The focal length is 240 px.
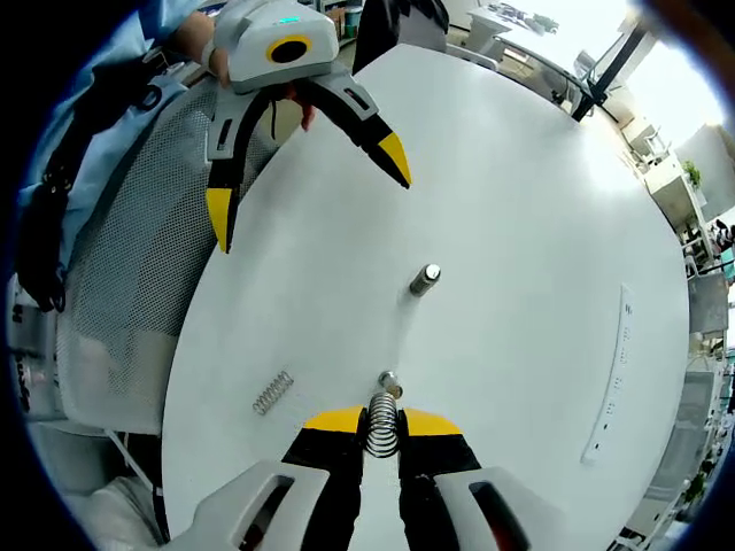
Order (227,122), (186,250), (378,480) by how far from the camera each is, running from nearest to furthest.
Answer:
1. (227,122)
2. (378,480)
3. (186,250)

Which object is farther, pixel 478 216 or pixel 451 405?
pixel 478 216

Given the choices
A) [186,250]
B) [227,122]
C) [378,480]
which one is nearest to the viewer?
[227,122]

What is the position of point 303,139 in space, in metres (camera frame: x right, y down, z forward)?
(-0.100, -0.205, 0.268)

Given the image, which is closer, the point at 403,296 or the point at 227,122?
the point at 227,122

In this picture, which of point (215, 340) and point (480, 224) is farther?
point (480, 224)

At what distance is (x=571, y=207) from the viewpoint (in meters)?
0.272

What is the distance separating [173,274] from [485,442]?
415mm

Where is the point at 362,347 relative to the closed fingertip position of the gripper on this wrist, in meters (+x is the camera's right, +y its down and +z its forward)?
(-0.019, -0.011, 0.096)

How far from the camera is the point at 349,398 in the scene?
0.692 feet

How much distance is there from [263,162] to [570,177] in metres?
0.492

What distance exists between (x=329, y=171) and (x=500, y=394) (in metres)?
0.314

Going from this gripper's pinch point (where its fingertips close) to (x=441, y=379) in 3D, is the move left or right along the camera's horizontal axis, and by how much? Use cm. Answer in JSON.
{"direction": "right", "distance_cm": 5.7}

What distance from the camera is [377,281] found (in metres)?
0.234

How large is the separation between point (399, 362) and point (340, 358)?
5.4 cm

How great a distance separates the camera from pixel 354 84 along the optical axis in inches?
5.56

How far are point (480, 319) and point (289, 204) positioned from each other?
23.9cm

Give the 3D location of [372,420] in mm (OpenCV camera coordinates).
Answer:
(-2, 56, 97)

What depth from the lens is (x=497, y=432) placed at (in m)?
0.208

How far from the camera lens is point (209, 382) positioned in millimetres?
204

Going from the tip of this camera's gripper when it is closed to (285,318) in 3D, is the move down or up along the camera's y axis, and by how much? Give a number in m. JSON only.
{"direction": "up", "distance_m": 0.037}

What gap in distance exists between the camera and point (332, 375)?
0.214 metres

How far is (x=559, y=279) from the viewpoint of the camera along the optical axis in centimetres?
24.5

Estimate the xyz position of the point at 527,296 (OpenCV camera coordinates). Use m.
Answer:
(0.169, 0.005, 0.239)

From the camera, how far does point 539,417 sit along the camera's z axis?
0.695 ft

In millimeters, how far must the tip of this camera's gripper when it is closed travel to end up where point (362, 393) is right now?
95

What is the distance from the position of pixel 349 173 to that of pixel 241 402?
0.912 feet
